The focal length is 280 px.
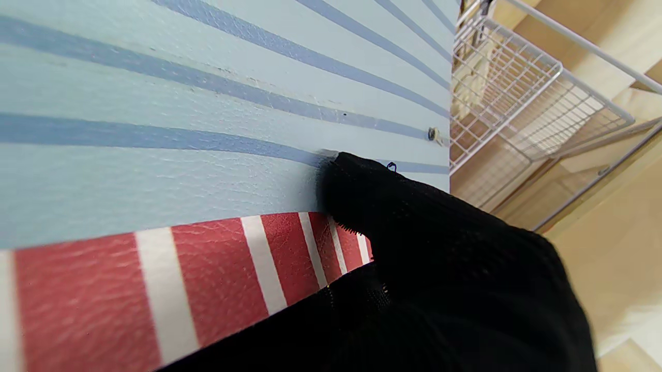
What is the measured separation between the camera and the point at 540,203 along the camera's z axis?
15.87 inches

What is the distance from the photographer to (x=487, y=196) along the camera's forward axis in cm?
43.6

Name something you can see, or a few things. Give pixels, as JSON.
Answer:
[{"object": "red-and-white edge band", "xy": [155, 289]}]
